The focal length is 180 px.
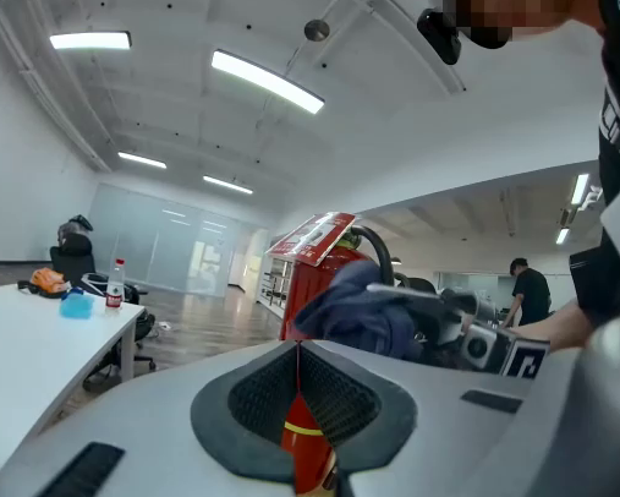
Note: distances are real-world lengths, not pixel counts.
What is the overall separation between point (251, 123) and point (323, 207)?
7.384ft

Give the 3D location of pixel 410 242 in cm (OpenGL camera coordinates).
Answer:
(344.5, 19.2, -599.8)

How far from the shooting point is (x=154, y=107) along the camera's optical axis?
8.190 feet

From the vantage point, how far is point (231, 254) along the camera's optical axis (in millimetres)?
5145

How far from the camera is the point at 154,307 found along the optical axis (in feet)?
8.313

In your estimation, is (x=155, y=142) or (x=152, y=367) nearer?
(x=152, y=367)

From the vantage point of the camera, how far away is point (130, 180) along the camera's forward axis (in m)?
3.566

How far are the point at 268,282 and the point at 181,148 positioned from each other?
4394 mm

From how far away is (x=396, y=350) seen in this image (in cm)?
13.3

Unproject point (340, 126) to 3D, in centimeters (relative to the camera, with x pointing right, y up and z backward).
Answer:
(56.8, 216.6, -295.5)

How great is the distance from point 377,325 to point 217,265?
5.481 meters

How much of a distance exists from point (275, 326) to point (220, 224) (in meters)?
3.341

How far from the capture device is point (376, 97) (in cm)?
220.7

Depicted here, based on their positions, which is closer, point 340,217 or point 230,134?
point 340,217

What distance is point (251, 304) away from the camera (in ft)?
16.463

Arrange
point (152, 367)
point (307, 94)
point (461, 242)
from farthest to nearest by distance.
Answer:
point (461, 242) → point (307, 94) → point (152, 367)

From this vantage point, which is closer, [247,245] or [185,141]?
[185,141]

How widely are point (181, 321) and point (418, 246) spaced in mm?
6668

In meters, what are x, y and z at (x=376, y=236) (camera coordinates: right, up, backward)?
(0.085, 0.015, -0.233)

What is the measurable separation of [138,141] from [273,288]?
5.466 m

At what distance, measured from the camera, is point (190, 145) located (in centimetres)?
373.7

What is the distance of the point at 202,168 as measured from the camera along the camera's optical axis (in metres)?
4.627

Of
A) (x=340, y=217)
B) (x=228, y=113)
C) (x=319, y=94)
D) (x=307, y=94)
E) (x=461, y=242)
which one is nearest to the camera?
(x=340, y=217)
